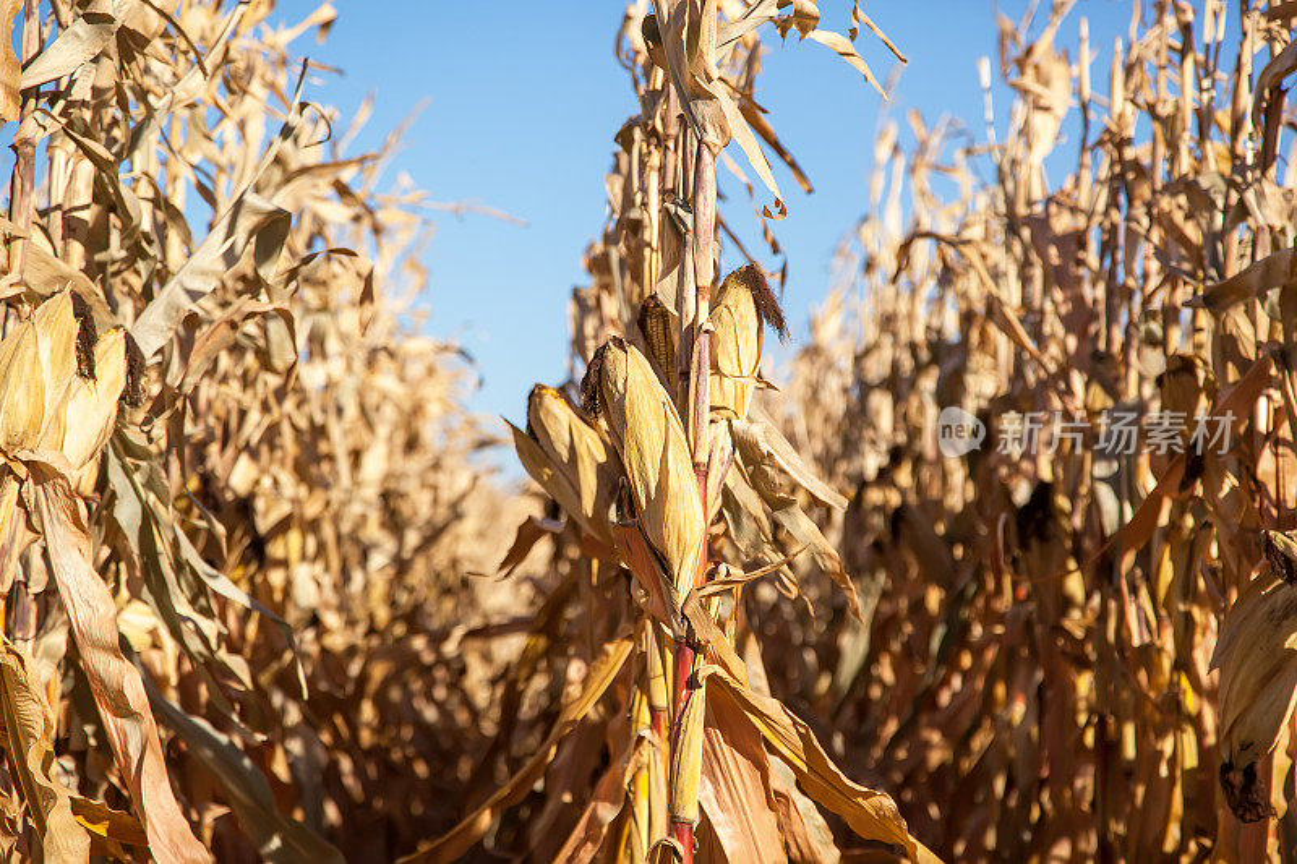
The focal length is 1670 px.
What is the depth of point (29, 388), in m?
1.423
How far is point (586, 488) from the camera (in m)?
1.520
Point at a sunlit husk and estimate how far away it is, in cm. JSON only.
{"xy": [650, 456], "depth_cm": 138.6}
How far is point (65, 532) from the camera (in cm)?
143.9
